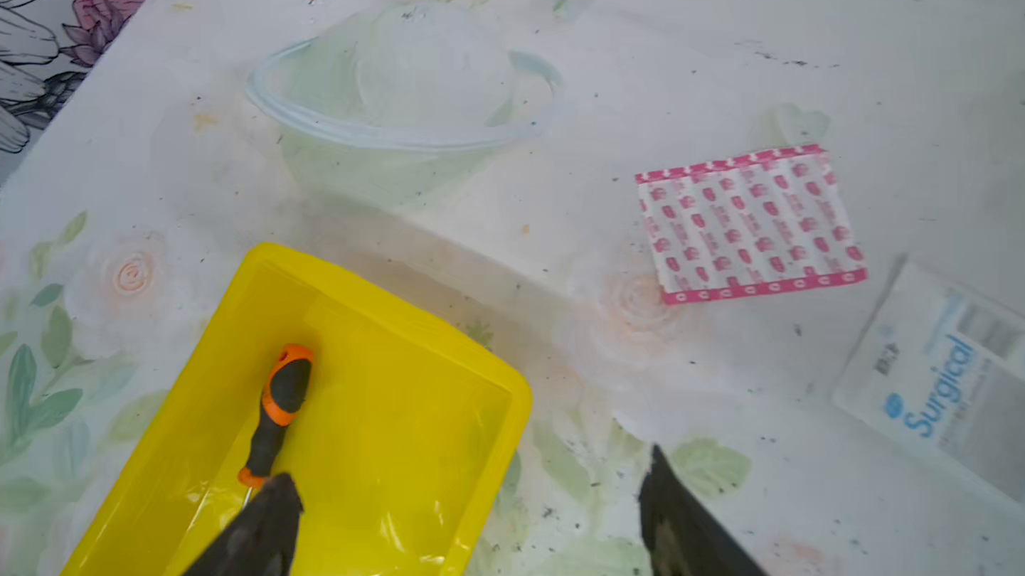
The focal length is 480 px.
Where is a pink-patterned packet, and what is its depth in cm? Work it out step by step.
Position in the image: (750, 225)
Edge pixels: (651, 246), (845, 211)
Apparent size = sqrt((845 - 651)**2 + (246 - 211)**2) = 197 px
Real size ~ 11.9 cm
Depth = focal length * real size / apparent size = 480 * 11.9 / 197 = 29.0 cm
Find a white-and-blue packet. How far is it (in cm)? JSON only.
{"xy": [983, 403], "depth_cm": 25.0}
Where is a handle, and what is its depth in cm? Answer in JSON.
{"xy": [277, 413], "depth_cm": 29.0}
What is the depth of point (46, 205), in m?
0.41
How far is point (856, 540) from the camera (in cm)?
24.4
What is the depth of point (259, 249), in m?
0.27
